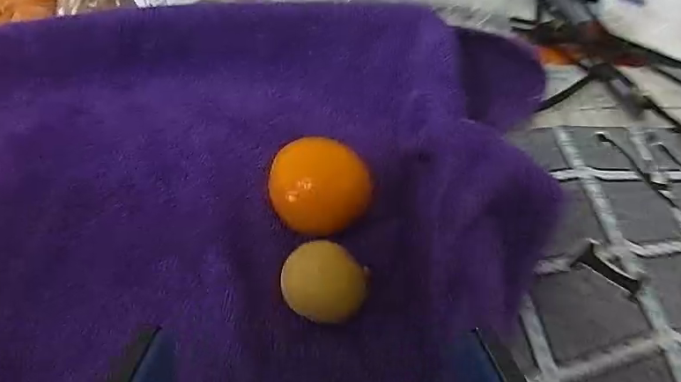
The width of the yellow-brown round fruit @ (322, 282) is 26 millimetres.
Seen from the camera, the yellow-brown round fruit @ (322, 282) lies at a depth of 158 millimetres.
